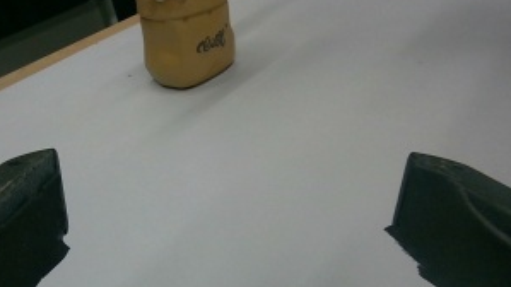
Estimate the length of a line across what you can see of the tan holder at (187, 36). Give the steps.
Actual size ~ 7.7 cm
Edge pixels: (143, 35), (231, 26)
Size in pixels = sqrt((231 - 143)**2 + (35 - 26)**2) = 88 px
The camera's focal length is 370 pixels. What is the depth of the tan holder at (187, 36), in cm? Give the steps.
Depth = focal length * actual size / size in pixels = 370 * 7.7 / 88 = 32.4 cm
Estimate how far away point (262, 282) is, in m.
0.171
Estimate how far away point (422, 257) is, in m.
0.088
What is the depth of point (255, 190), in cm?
21.8
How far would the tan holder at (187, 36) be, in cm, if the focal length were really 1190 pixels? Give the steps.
Depth = focal length * actual size / size in pixels = 1190 * 7.7 / 88 = 104.1 cm
